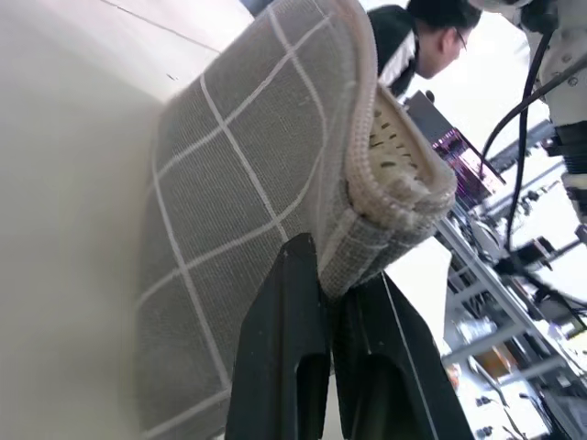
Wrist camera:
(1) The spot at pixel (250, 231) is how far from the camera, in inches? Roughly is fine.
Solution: ~5in.
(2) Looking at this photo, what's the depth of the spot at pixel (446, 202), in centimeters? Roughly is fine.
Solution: ~6cm.
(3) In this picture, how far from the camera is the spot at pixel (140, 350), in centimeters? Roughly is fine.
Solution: ~13cm.
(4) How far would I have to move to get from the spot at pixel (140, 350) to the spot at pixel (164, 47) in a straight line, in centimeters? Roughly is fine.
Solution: ~28cm.
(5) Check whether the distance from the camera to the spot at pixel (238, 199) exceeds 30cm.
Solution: No.
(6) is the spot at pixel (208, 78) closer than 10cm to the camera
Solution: No.
